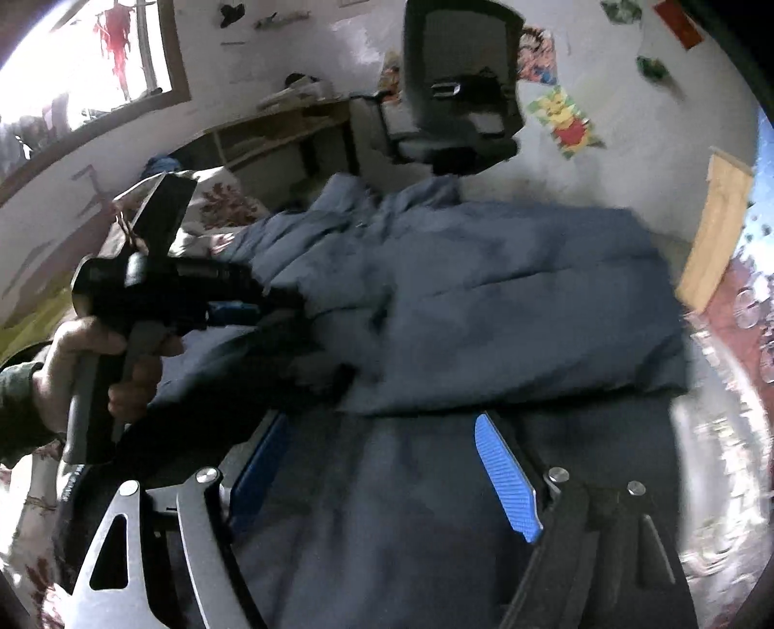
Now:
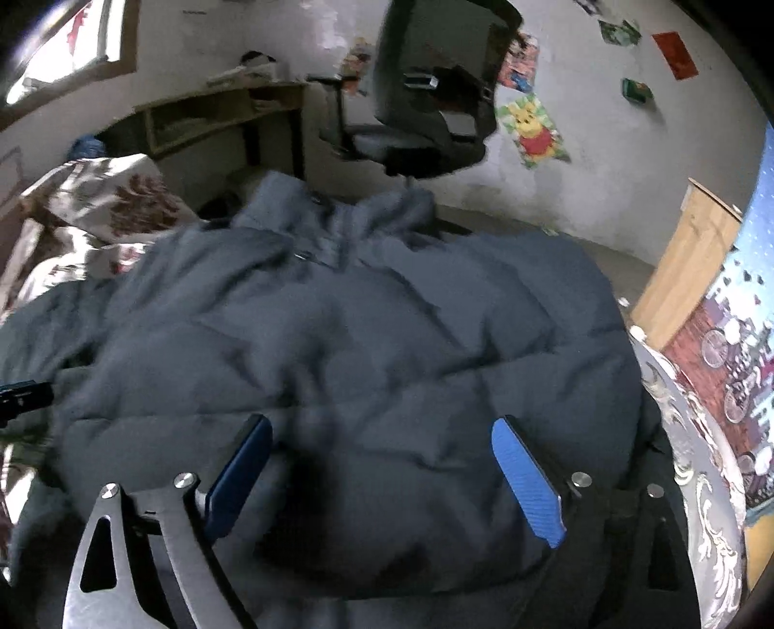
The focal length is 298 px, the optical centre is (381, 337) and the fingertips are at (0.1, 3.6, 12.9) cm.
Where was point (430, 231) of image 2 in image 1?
[455, 206]
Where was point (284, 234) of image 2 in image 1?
[347, 213]
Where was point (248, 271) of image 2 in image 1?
[322, 235]
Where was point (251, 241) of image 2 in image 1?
[322, 217]
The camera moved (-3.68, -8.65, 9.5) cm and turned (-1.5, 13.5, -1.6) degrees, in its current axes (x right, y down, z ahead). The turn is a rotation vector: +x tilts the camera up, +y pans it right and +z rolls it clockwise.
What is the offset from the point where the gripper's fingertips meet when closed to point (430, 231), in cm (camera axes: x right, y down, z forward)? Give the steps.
Same point in image 1: (455, 206)
Lens distortion: too large to triangulate
Estimated depth ≈ 32.0 cm
Right of the camera ≈ 5.5 cm
Down from the camera ≈ -12.0 cm
Offset = (right, down, depth) - fingertips = (5.5, -12.0, 32.0) - (0.1, 3.6, 12.9) = (5.4, -15.6, 19.1) cm
If I closed now, would that point be between the fingertips? no
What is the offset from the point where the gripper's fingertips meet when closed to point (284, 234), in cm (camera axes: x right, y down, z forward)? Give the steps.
Same point in image 1: (347, 213)
Lens distortion: too large to triangulate
Estimated depth ≈ 28.1 cm
Right of the camera ≈ -9.9 cm
Down from the camera ≈ -10.6 cm
Offset = (right, down, depth) - fingertips = (-9.9, -10.6, 28.1) - (0.1, 3.6, 12.9) = (-10.0, -14.2, 15.2) cm
If I closed now, would that point be between the fingertips? no
